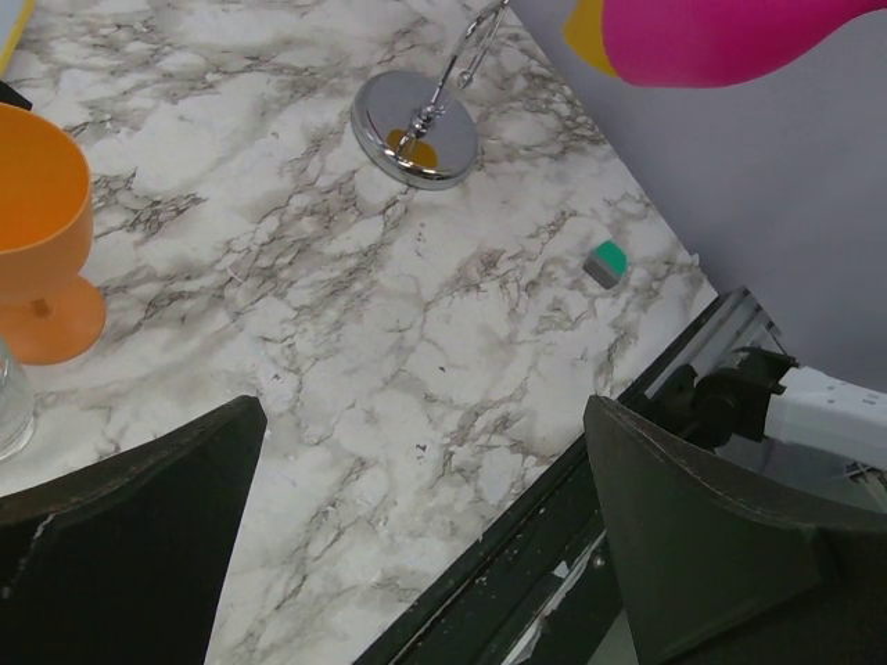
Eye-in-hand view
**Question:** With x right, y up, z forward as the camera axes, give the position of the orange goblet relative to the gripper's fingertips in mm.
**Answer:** (-200, 51, 128)

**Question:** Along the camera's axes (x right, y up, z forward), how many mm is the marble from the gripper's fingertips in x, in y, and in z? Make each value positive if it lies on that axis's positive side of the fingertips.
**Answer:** (-17, 19, 370)

